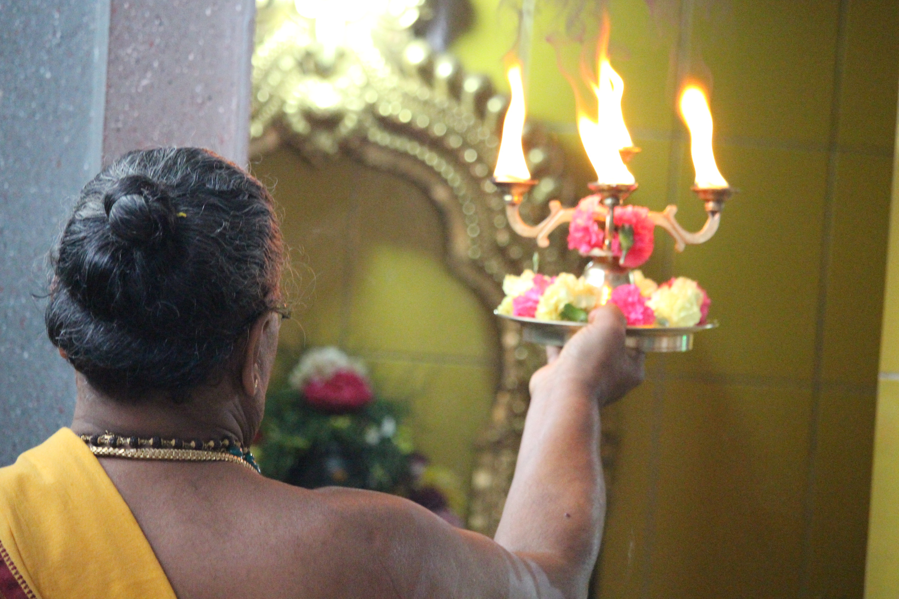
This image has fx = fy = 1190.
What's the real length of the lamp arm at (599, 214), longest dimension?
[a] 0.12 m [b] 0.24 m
[b]
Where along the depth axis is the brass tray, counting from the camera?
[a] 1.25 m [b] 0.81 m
[a]
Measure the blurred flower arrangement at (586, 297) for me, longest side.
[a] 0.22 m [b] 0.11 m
[a]
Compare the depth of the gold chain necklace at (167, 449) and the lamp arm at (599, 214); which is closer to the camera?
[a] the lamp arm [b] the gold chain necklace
[b]
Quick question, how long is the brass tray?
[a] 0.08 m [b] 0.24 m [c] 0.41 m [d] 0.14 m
[b]
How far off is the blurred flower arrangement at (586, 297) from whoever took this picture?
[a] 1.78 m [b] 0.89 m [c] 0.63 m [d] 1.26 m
[d]
